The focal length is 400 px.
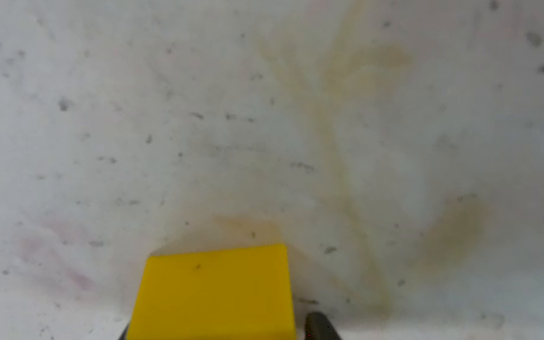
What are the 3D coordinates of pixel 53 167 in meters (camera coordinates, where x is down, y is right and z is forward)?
(-0.001, -0.045, 0.078)

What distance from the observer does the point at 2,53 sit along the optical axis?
6.4 cm

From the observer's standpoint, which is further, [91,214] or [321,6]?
[91,214]

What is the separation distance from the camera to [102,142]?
7.5 centimetres

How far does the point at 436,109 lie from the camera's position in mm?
75

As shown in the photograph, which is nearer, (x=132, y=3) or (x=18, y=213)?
(x=132, y=3)

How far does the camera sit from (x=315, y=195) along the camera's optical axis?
8.5 cm

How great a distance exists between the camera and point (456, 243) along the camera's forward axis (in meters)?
0.094

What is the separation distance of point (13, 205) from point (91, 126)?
0.028 m

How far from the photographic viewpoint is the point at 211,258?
9.1 centimetres

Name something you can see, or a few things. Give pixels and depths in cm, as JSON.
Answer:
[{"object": "yellow brick", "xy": [216, 293], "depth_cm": 8.4}]

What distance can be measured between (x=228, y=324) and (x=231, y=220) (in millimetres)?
19

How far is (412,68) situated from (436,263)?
0.149 feet

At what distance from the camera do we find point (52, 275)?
9.5 centimetres

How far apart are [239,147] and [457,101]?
0.040 meters

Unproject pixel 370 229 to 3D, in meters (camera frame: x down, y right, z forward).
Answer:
(0.011, 0.020, 0.091)

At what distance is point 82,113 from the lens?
0.071 metres
